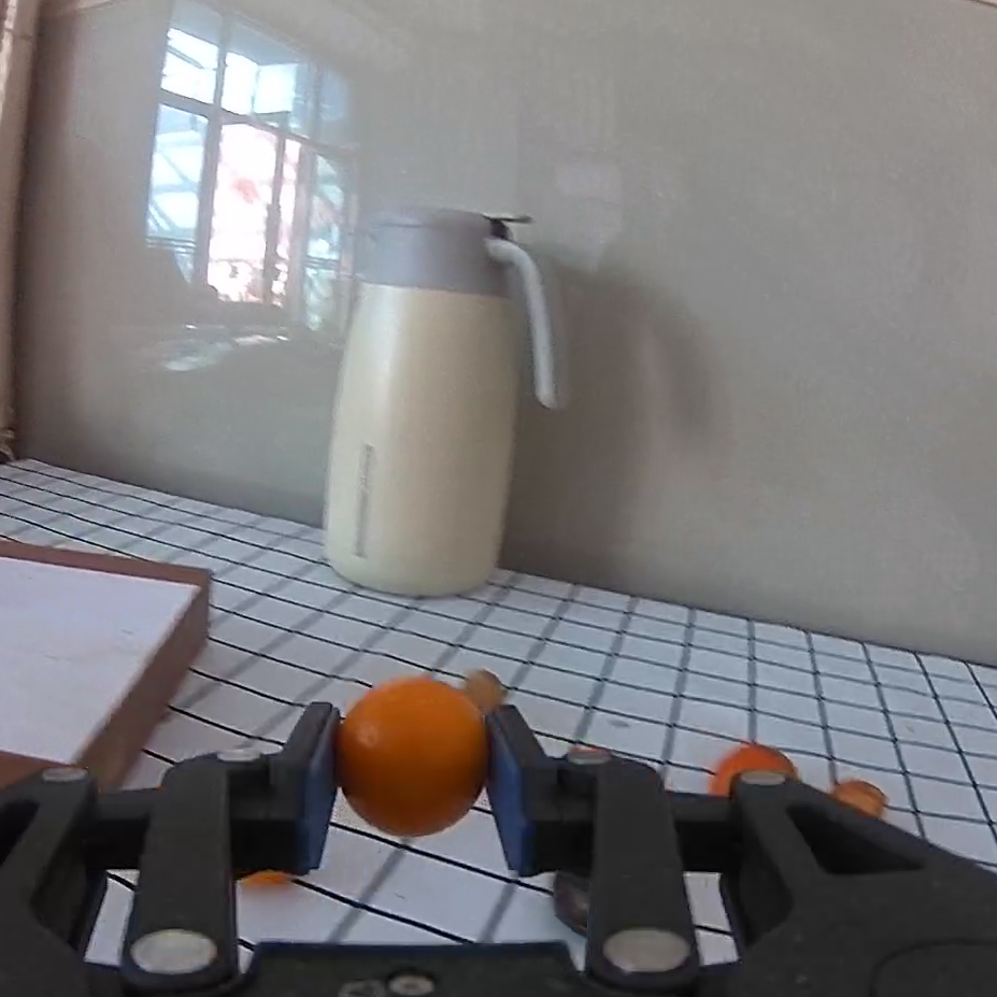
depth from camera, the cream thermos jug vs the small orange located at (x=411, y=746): farther
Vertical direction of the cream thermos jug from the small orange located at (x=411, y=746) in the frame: up
